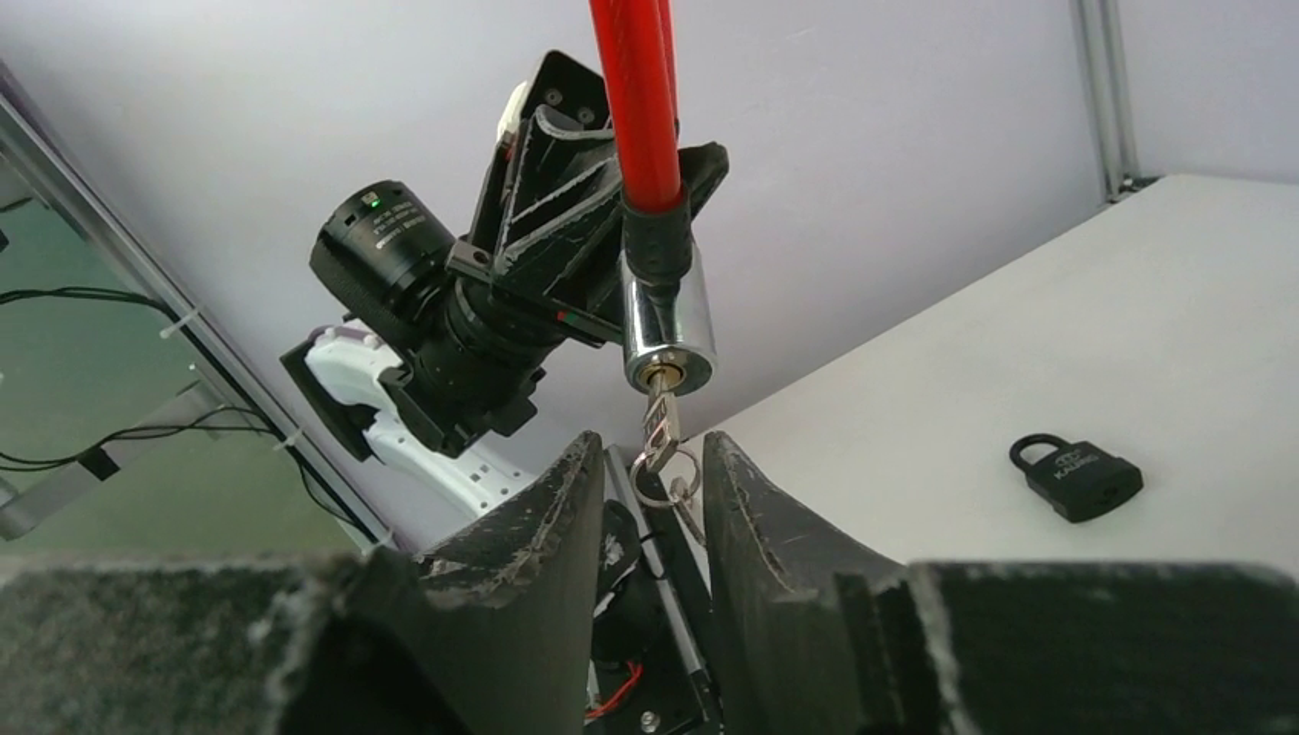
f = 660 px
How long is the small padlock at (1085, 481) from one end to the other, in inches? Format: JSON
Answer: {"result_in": 3.4}
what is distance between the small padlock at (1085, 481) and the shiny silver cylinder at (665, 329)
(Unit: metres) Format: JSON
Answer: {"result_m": 0.416}
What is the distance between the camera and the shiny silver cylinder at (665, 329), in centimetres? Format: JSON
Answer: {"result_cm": 16.4}
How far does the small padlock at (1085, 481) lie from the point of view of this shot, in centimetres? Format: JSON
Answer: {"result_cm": 44.7}
